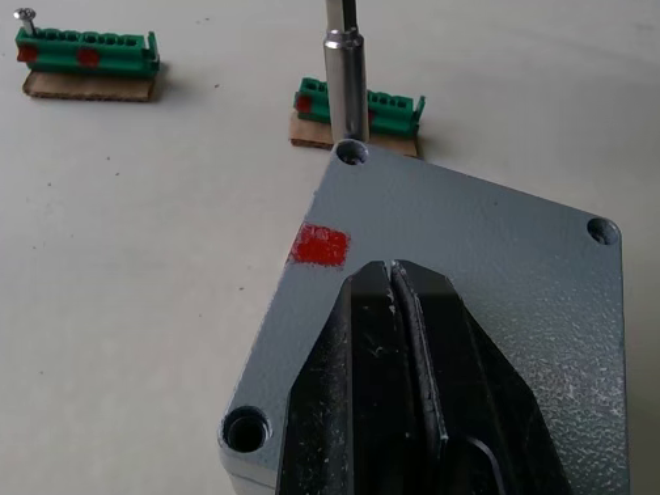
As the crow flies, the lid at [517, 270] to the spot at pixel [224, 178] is 11.3 cm.
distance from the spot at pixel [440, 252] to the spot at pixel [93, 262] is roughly 11.0 cm
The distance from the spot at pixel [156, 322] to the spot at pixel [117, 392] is 2.2 cm.
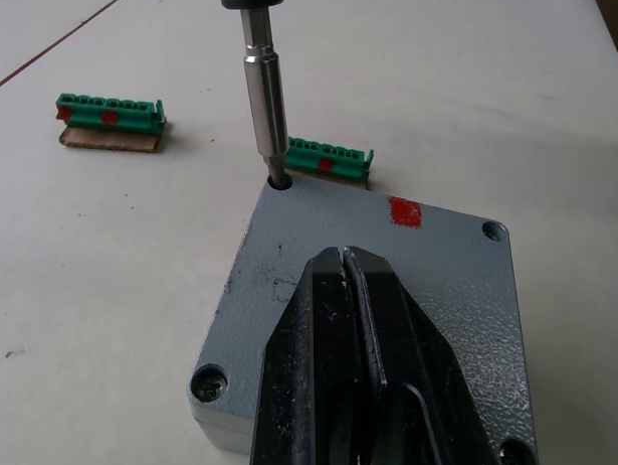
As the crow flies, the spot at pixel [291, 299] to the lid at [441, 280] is 4.6 cm.
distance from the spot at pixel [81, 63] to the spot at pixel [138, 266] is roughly 15.0 cm
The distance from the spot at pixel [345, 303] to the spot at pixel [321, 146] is 12.9 cm.
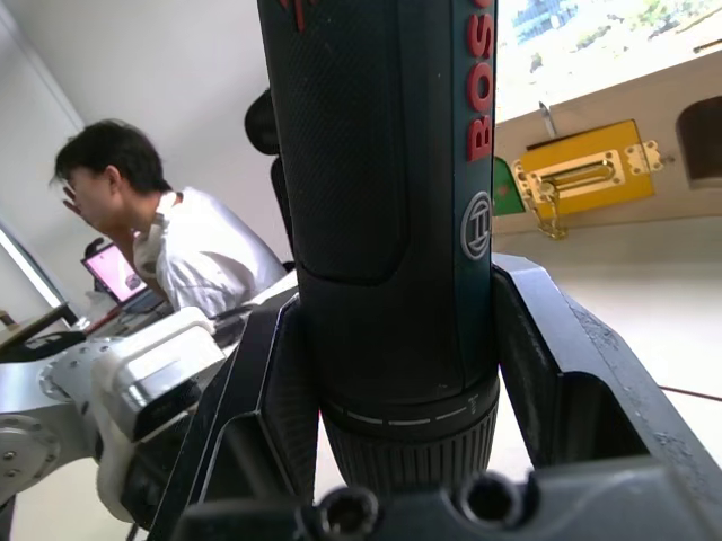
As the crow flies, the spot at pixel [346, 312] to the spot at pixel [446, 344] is 1.8 cm.
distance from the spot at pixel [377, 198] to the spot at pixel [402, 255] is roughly 0.9 cm
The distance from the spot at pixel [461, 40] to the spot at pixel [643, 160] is 38.0 cm.
